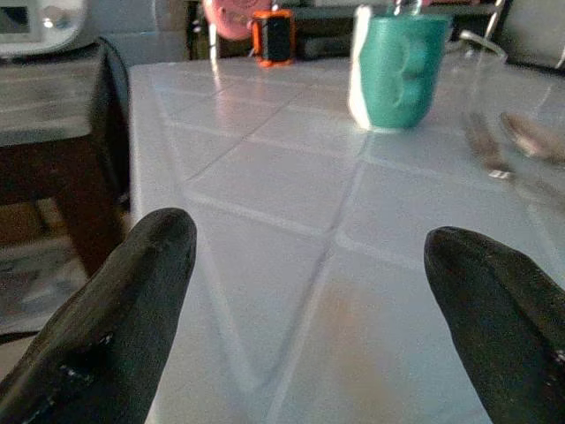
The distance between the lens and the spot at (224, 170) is 26 centimeters.
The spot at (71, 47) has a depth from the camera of 68 centimeters.
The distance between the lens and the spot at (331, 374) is 12 centimeters.
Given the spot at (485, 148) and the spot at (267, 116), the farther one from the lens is the spot at (267, 116).
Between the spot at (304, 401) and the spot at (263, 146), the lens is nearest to the spot at (304, 401).
